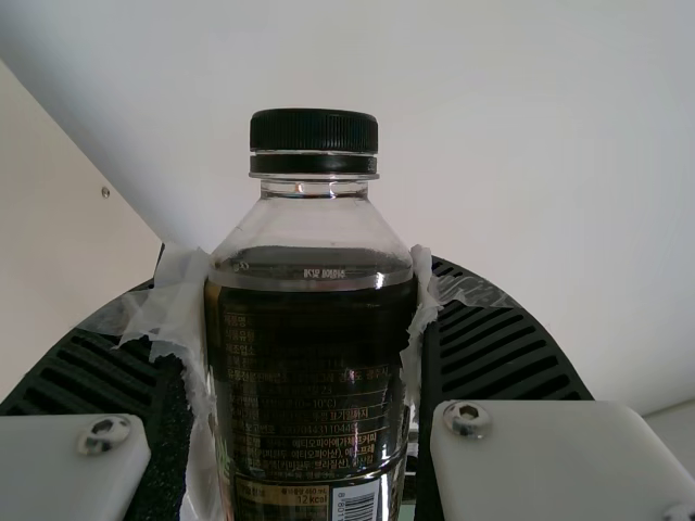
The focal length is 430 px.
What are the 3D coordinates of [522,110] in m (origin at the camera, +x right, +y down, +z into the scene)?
(0.213, -0.175, 0.513)

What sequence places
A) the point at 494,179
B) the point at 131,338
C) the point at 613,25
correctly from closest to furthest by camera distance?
the point at 131,338, the point at 613,25, the point at 494,179

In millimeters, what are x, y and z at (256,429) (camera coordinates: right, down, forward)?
(-22, 42, 100)

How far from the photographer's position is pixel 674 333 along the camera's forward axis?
3.484 ft

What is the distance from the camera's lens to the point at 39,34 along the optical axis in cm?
44.5

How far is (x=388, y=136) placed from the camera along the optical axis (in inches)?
21.48

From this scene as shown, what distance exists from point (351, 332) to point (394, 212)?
1.863ft

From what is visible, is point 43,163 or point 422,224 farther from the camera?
point 422,224

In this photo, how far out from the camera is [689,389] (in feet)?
3.944

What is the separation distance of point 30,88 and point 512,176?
0.619 m

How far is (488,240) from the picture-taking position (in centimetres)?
70.3

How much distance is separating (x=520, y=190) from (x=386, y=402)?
0.577 meters

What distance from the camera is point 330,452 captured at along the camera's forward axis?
3.94 inches

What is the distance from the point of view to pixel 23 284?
1.453 feet

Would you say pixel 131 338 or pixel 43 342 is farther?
pixel 43 342

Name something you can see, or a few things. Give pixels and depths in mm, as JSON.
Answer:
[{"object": "black ribbed screw cap", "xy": [314, 131], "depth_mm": 102}]

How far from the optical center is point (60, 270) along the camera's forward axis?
49.2 cm

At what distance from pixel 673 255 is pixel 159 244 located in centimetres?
89.2
